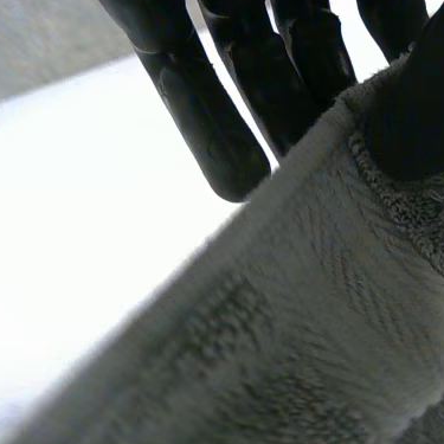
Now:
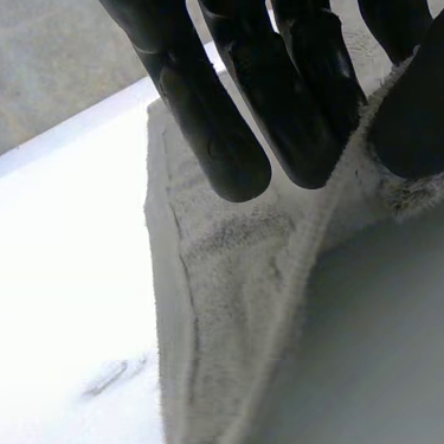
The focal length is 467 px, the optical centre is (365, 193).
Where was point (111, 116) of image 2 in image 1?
[32, 116]
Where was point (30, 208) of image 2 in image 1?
out of view
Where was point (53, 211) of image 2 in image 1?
out of view
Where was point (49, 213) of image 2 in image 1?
out of view
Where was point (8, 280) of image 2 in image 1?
out of view
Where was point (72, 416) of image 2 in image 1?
out of view
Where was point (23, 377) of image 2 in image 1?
out of view
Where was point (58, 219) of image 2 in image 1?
out of view
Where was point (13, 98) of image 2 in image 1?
out of view
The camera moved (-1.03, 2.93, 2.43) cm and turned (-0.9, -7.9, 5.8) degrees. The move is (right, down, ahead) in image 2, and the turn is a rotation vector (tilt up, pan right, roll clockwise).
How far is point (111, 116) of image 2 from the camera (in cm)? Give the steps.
In image 1: (32, 116)
Lens distortion: too large to triangulate
Depth ≈ 55.2 cm
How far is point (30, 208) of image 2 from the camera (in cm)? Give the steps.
In image 1: out of view, so can't triangulate
Depth ≈ 37.2 cm
